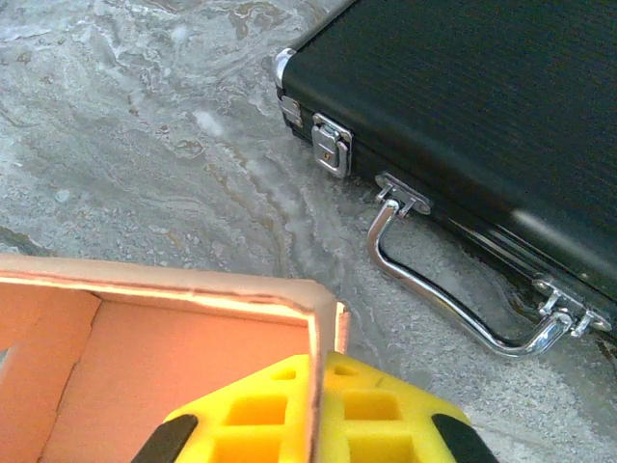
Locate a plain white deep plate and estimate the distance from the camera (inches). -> This image doesn't seem to have a plain white deep plate in it.
